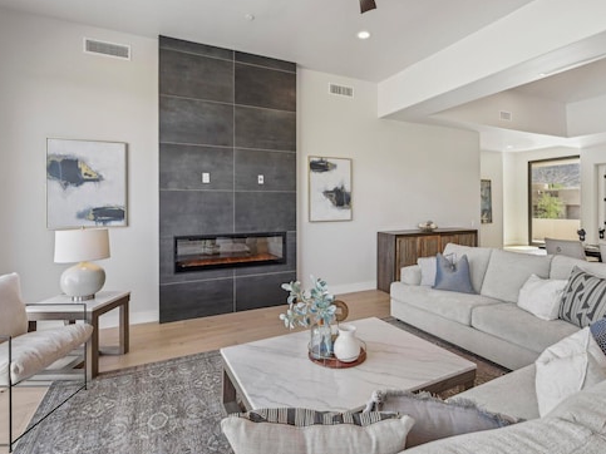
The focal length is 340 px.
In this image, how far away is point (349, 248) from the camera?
530 cm

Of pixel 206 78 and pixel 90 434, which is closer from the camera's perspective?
pixel 90 434

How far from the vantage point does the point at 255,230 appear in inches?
178

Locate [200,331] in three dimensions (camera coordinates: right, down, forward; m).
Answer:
(-1.10, 1.13, 3.77)

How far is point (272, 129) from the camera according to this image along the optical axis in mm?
4594

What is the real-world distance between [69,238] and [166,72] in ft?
7.36

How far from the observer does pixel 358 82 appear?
5.26 metres

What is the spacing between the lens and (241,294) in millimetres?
4482

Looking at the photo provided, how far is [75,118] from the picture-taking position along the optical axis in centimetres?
375

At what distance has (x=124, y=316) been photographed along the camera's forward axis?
3215 millimetres

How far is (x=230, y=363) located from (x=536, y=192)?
397 inches

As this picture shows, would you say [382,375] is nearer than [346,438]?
No

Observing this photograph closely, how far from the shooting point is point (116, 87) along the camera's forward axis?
12.8 ft

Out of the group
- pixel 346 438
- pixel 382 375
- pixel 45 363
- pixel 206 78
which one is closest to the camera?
pixel 346 438

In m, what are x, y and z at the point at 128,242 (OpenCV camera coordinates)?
(-1.99, 0.17, 4.02)

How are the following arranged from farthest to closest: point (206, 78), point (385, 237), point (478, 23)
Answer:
1. point (385, 237)
2. point (206, 78)
3. point (478, 23)

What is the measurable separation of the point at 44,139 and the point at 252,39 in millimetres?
2498

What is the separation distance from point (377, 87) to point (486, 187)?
198 inches

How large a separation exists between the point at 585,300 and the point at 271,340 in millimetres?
2232

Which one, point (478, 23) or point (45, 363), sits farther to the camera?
point (478, 23)

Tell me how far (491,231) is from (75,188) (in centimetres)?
864

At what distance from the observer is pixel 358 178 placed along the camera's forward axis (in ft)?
17.5

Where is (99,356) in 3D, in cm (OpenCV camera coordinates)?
(-181, 116, 316)
